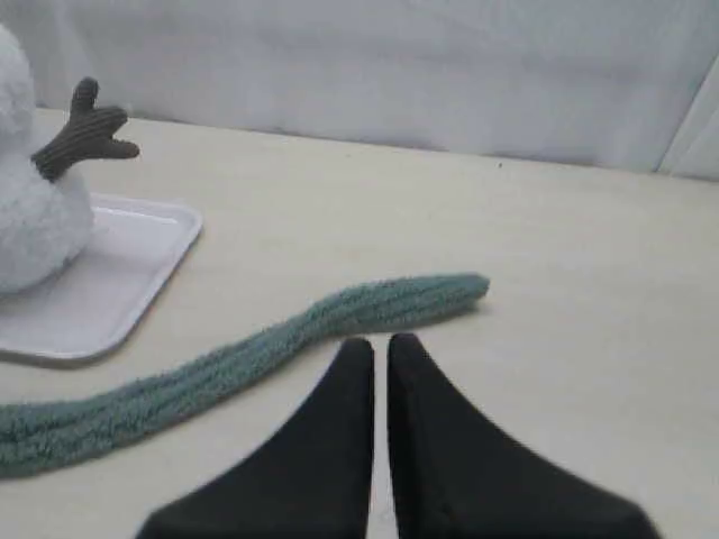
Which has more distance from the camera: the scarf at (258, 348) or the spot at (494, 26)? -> the spot at (494, 26)
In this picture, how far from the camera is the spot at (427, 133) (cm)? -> 69.4 centimetres
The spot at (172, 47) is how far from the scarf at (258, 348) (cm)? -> 44.3 centimetres
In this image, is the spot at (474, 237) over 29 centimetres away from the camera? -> yes
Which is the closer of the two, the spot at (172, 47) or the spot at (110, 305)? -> the spot at (110, 305)
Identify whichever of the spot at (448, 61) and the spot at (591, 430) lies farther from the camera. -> the spot at (448, 61)
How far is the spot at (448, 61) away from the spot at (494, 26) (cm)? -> 6.1 centimetres
